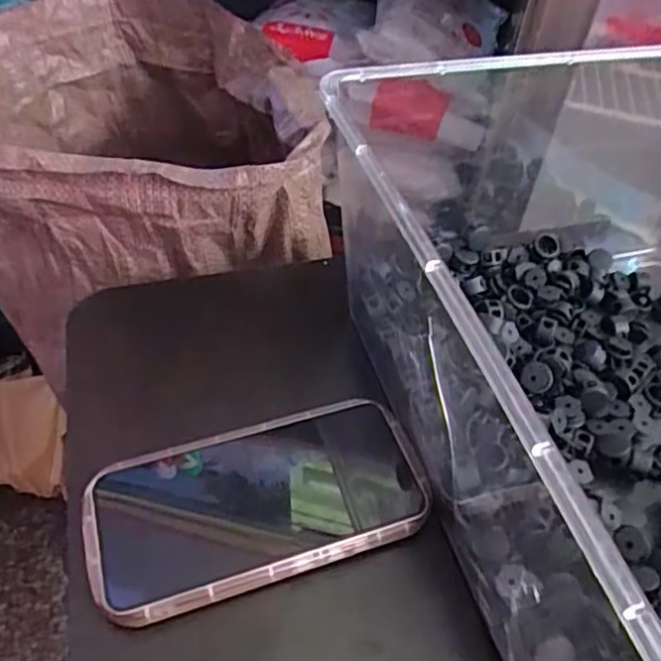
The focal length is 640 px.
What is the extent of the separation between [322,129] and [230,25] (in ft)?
0.840

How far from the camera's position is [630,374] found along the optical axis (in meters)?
0.366

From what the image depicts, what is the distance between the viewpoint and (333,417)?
339 millimetres

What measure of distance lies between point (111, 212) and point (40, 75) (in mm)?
321

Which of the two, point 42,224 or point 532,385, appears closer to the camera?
point 532,385

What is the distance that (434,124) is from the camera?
2.597 feet

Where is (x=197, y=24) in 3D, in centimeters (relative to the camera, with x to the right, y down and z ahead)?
(-13.3, -30.5, 63.3)

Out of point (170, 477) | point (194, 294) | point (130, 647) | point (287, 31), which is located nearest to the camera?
point (130, 647)

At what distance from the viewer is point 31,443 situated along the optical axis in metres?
1.004

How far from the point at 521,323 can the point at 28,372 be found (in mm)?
882

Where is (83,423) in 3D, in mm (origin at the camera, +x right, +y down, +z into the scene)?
(-130, 49, 336)

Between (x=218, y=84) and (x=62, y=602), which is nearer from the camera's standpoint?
(x=218, y=84)

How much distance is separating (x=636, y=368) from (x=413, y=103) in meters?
0.502

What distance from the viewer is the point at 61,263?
20.30 inches

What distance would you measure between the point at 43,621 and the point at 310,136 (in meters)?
0.918

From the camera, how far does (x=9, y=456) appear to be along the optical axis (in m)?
1.025

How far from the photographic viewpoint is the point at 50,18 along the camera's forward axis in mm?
642

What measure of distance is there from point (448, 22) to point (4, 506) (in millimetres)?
1035

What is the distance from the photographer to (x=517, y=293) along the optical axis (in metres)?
0.400

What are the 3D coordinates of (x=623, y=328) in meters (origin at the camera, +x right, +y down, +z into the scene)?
(0.184, -0.002, 0.398)

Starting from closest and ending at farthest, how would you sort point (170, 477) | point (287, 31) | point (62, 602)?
point (170, 477) → point (287, 31) → point (62, 602)

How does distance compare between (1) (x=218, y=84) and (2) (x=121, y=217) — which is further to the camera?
(1) (x=218, y=84)

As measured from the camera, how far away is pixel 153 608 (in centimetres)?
26.9
